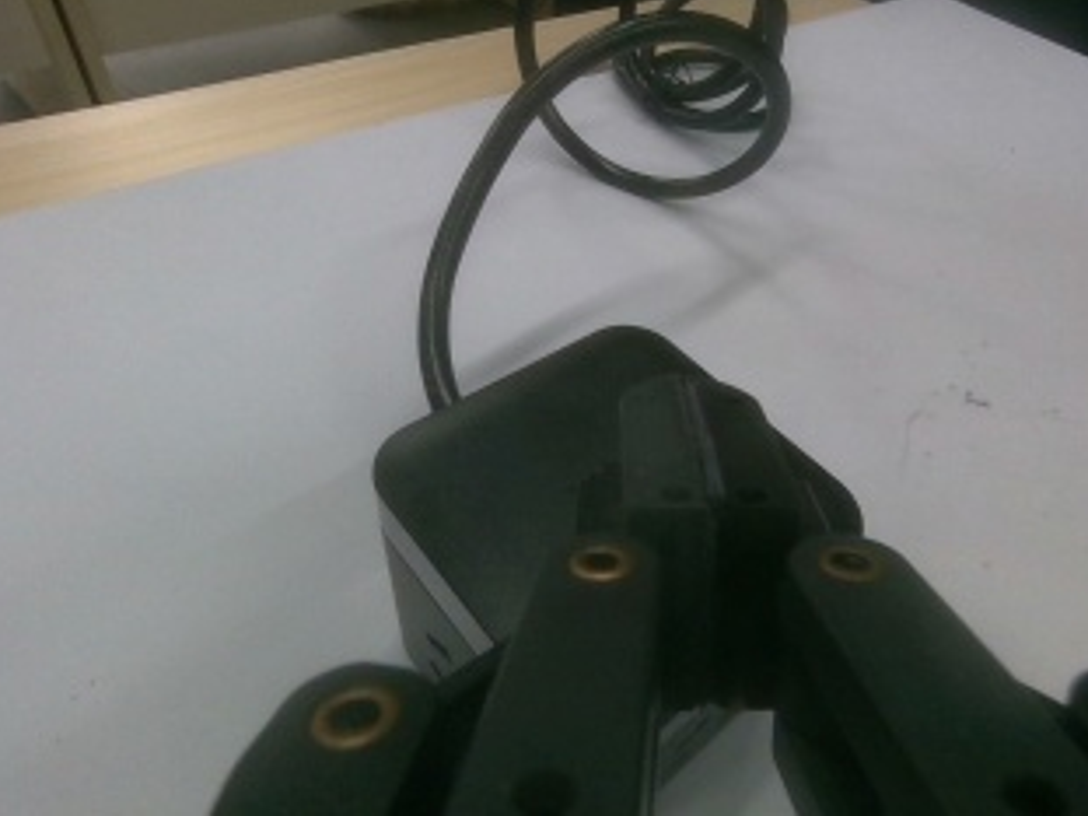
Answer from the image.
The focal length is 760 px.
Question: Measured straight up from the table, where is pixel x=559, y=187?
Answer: 0.0 cm

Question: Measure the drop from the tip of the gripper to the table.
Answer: 6.5 cm

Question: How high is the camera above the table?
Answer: 15.1 cm

